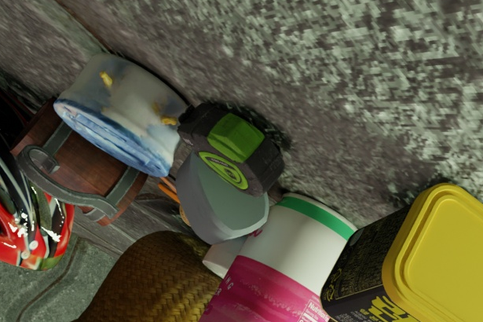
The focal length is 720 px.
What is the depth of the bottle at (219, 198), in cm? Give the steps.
Opposite edges: (177, 172), (265, 222)
Actual size ≈ 8.1 cm
Size in pixels = sqrt((265 - 177)^2 + (222 - 172)^2) = 101 px
Depth = focal length * actual size / size in pixels = 720 * 8.1 / 101 = 57.7 cm
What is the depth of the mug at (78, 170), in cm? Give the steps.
Opposite edges: (25, 128), (127, 208)
Actual size ≈ 12.4 cm
Size in pixels = sqrt((127 - 25)^2 + (208 - 128)^2) = 130 px
Depth = focal length * actual size / size in pixels = 720 * 12.4 / 130 = 68.7 cm
